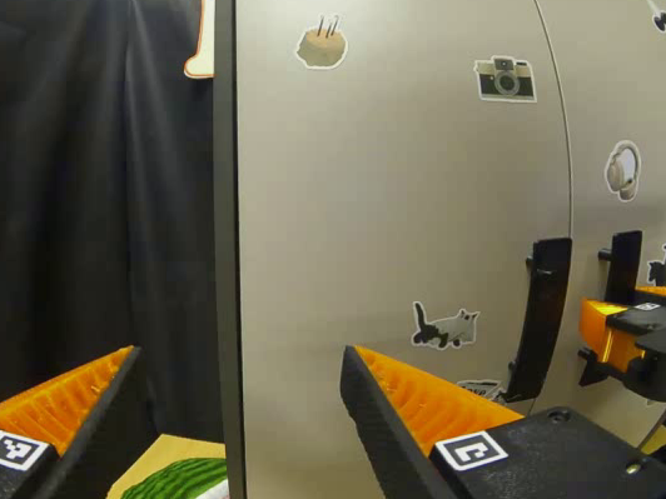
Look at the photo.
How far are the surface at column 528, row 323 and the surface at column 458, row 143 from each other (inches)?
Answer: 6.1 inches.
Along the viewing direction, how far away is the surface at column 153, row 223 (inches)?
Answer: 34.0 inches.
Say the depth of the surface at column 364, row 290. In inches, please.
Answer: 11.5 inches.
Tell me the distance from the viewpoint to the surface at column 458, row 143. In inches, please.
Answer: 10.8 inches.
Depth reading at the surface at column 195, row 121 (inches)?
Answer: 32.7 inches.
